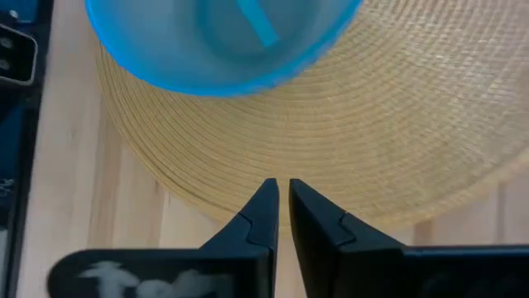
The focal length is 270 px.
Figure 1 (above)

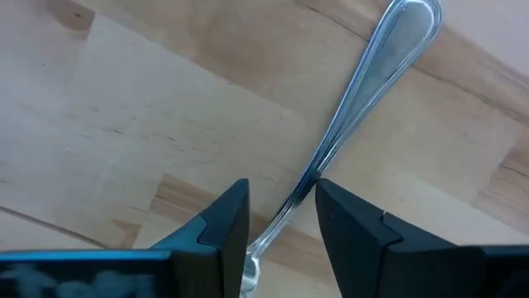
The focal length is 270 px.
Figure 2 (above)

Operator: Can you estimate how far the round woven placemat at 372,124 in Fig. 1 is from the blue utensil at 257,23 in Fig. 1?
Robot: ~10.9 centimetres
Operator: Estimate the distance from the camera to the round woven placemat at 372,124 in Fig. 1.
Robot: Maybe 17.3 centimetres.
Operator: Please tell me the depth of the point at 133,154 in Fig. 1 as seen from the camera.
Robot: Maybe 21.7 centimetres.
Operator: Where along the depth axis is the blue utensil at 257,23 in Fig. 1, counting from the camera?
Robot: Close to 19.6 centimetres.
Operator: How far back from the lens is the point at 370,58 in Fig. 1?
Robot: Around 17.6 centimetres.
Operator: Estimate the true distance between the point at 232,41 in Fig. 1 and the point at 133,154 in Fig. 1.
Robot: They're about 11.9 centimetres apart.
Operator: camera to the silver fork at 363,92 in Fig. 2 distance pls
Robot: 10.5 centimetres from the camera.
